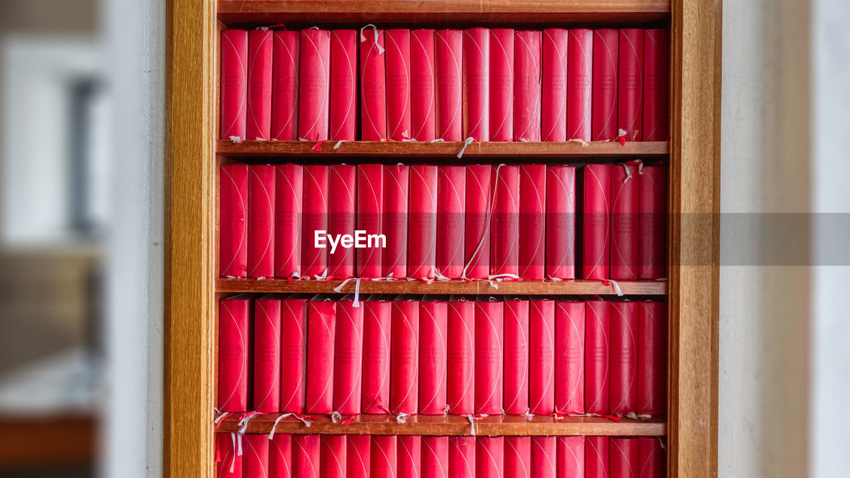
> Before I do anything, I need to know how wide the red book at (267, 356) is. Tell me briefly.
3.9 centimetres, roughly.
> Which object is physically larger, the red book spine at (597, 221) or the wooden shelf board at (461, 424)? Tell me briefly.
The wooden shelf board, I'd say.
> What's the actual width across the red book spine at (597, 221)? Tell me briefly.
Just about 4.1 centimetres.
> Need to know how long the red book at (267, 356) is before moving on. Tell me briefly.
17.4 centimetres end to end.
